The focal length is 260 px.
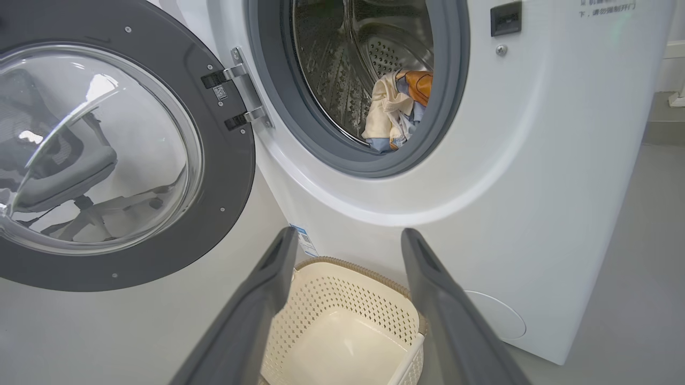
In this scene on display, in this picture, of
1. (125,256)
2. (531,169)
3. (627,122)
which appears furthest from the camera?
(125,256)

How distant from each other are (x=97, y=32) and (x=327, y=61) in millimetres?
389

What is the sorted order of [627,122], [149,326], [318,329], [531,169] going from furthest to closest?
[149,326] > [318,329] > [531,169] > [627,122]

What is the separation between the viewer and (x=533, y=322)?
0.323 m

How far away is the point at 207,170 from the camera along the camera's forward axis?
0.453 m

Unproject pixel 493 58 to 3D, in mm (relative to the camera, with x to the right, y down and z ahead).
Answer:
(127, -110, 214)

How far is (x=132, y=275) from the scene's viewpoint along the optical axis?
0.457 m

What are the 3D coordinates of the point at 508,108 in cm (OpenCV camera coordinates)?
(14.6, -7.1, 22.4)

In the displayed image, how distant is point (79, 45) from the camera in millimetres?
330

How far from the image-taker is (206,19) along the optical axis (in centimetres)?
40.3

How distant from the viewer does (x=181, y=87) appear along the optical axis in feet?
1.307

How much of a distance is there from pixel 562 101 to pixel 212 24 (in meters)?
0.470

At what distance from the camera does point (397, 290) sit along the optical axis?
1.321 ft

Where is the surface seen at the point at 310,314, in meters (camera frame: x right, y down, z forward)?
(-0.063, 0.256, 0.533)

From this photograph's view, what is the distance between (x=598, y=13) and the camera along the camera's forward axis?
0.487 ft

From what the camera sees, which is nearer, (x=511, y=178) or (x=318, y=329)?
(x=511, y=178)

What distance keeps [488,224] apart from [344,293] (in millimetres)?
331

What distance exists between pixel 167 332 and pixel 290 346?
1.175ft

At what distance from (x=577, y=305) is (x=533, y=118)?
217mm

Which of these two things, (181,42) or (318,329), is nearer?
(181,42)

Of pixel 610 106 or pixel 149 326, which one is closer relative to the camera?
pixel 610 106

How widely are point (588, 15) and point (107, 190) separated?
0.561m

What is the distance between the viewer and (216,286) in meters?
0.712
